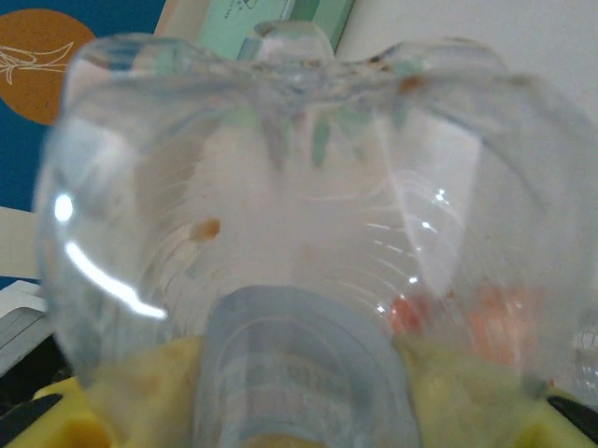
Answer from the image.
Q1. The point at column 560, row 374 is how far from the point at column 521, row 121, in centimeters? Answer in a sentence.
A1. The point at column 560, row 374 lies at a distance from the point at column 521, row 121 of about 18.6 centimeters.

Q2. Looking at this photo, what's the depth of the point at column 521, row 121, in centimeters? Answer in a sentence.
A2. The camera sees the point at column 521, row 121 at a depth of 28.1 centimeters.

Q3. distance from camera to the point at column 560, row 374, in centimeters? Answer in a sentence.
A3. Along the camera's viewing axis, the point at column 560, row 374 is 18.8 centimeters out.

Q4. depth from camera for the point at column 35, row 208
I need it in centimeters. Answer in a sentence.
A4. In this image, the depth of the point at column 35, row 208 is roughly 58.9 centimeters.

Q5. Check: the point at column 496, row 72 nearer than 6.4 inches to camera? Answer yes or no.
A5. no

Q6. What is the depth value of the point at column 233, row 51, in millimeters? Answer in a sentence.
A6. Seen from the camera, the point at column 233, row 51 lies at a depth of 454 millimeters.

